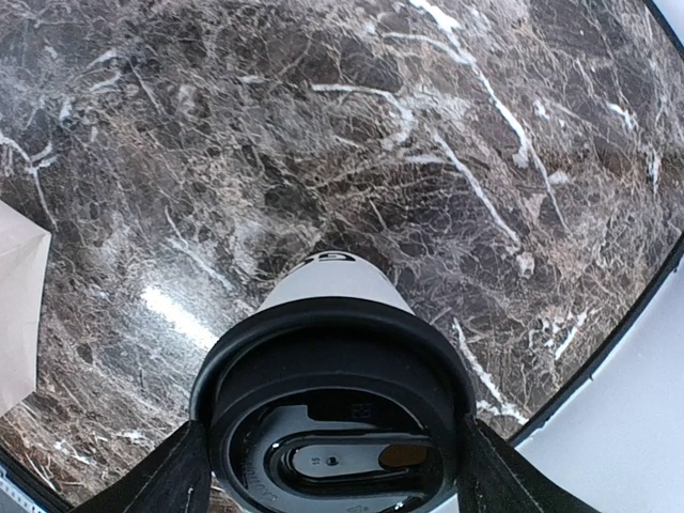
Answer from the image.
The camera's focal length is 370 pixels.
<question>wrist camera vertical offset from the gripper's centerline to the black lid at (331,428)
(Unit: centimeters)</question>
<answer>1.4 cm up</answer>
